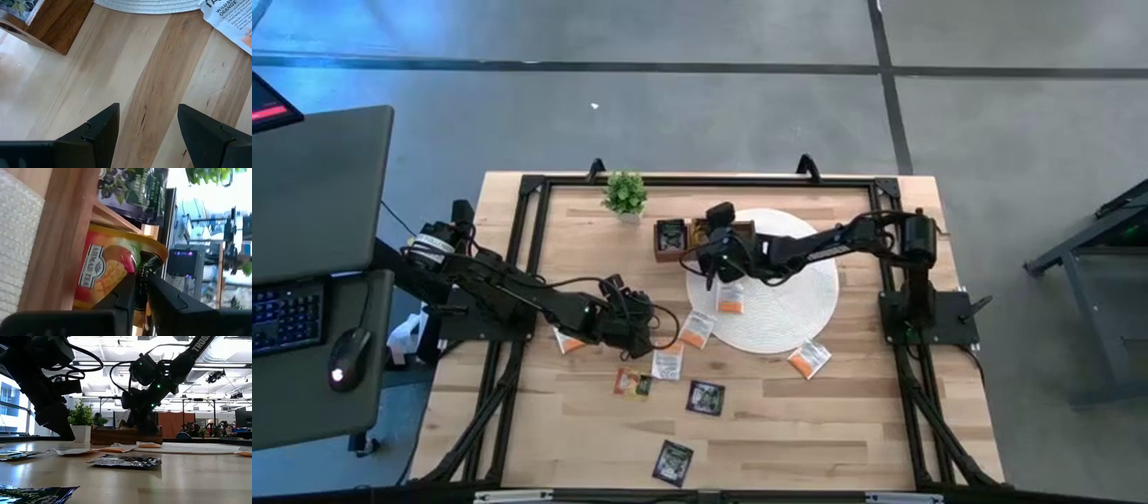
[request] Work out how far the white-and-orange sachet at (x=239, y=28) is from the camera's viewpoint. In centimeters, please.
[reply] The white-and-orange sachet at (x=239, y=28) sits about 13 centimeters away.
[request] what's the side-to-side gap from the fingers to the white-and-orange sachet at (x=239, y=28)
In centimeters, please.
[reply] Roughly 8 centimeters to the right for the white-and-orange sachet at (x=239, y=28).
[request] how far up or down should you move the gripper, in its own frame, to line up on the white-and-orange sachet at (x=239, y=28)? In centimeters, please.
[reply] A correction of 6 centimeters up.
